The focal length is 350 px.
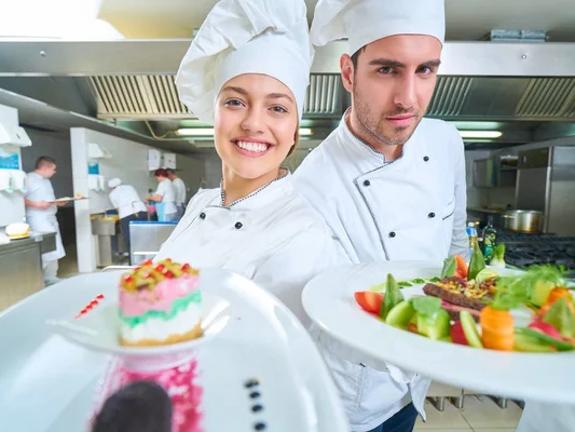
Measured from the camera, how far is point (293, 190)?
1.19 metres

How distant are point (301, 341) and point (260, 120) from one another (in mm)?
648

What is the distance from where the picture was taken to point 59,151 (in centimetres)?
1161

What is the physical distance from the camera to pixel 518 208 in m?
5.60

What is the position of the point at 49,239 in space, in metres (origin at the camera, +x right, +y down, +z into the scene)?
(-3.18, 0.31, 4.76)

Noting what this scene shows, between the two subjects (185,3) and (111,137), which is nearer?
(185,3)

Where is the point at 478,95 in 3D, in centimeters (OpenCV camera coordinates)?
(212, -133, 381)

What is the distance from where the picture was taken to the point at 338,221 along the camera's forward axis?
1284 millimetres

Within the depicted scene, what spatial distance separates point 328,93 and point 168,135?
3.40 meters

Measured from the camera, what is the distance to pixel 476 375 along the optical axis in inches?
19.9

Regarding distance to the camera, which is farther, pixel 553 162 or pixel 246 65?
pixel 553 162

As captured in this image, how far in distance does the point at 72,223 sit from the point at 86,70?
10327 mm

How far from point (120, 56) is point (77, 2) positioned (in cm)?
49

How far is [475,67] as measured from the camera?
9.63ft

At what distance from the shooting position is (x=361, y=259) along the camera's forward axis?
1301 millimetres

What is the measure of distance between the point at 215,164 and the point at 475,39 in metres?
10.9

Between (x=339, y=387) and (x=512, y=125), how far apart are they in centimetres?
561

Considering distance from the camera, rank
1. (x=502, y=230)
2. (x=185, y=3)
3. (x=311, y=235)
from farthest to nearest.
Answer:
(x=502, y=230), (x=185, y=3), (x=311, y=235)

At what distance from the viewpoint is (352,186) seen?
1.33m

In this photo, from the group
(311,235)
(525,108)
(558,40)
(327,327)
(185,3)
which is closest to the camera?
(327,327)

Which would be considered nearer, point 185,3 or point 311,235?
point 311,235

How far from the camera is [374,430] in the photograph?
3.95 ft

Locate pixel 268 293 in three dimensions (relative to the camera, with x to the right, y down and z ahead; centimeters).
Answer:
(-4, 17, 77)
